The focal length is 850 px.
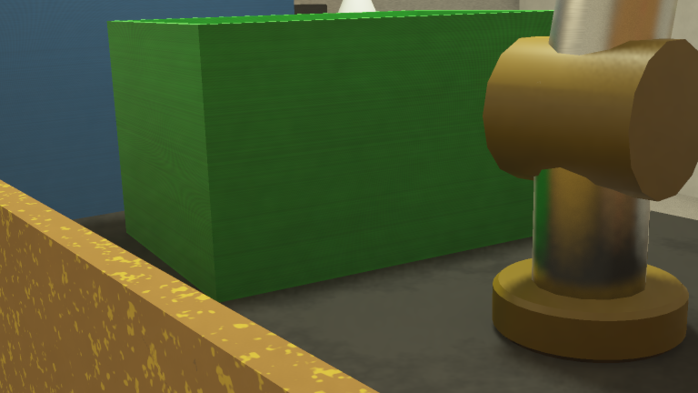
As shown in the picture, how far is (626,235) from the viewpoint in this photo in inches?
22.15

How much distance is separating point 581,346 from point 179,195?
1.187 feet

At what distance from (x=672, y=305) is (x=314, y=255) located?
29.5 cm

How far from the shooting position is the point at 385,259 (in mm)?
764

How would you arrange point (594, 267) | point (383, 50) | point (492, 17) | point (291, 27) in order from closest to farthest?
point (594, 267)
point (291, 27)
point (383, 50)
point (492, 17)

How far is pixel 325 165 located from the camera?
714 mm

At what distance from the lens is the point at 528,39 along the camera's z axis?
0.595 m

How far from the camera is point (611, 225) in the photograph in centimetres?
55.8

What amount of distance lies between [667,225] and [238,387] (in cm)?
70.6

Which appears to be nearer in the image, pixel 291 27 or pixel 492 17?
pixel 291 27

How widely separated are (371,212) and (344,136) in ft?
0.244

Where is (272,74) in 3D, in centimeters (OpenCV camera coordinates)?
(-6.1, -9.7, 67.5)

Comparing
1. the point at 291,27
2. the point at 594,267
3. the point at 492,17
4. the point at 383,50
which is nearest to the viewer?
the point at 594,267

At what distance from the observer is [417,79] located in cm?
74.5

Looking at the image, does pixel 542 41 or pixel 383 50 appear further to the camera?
pixel 383 50

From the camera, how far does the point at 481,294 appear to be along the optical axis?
68.9cm

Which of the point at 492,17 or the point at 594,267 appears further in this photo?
the point at 492,17

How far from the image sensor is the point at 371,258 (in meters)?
0.755

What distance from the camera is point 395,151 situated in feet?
2.452

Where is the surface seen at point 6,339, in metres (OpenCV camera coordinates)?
(-0.213, 0.089, 0.531)

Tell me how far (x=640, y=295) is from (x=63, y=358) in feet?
1.223

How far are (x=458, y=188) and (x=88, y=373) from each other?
1.501 feet

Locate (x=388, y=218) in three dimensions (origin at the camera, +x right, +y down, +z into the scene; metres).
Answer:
(0.035, 0.020, 0.757)
